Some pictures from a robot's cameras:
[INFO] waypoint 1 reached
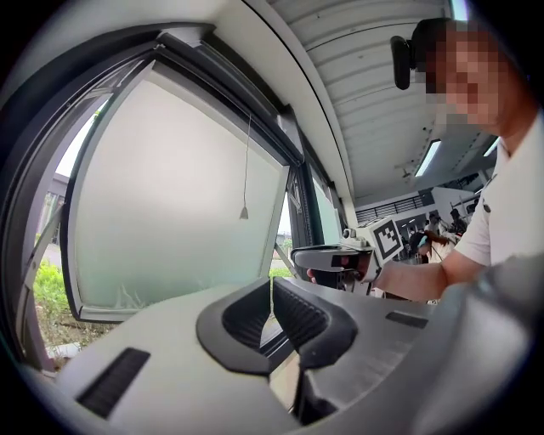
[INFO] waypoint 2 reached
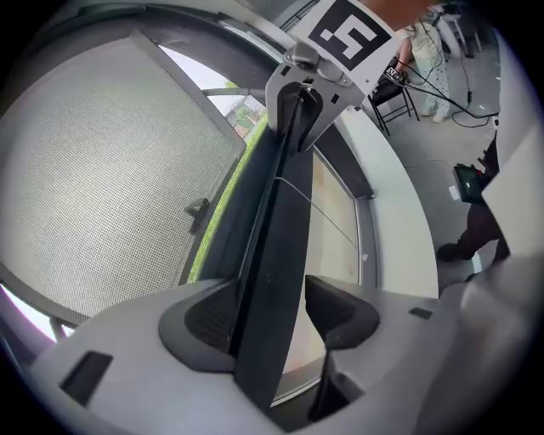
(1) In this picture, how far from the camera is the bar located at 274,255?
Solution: 13.0 centimetres.
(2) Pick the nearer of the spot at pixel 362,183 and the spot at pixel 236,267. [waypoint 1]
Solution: The spot at pixel 236,267.
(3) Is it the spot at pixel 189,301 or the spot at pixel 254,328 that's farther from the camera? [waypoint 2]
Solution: The spot at pixel 254,328.
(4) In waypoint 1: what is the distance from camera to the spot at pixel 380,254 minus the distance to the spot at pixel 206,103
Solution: -17.5 centimetres.
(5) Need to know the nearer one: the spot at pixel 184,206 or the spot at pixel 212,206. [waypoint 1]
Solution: The spot at pixel 184,206.
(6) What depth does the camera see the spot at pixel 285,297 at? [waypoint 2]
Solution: 11.7 centimetres.
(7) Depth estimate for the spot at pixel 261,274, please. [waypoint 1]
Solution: 67.6 centimetres.
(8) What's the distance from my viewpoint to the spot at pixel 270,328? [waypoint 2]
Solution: 10.0 centimetres.
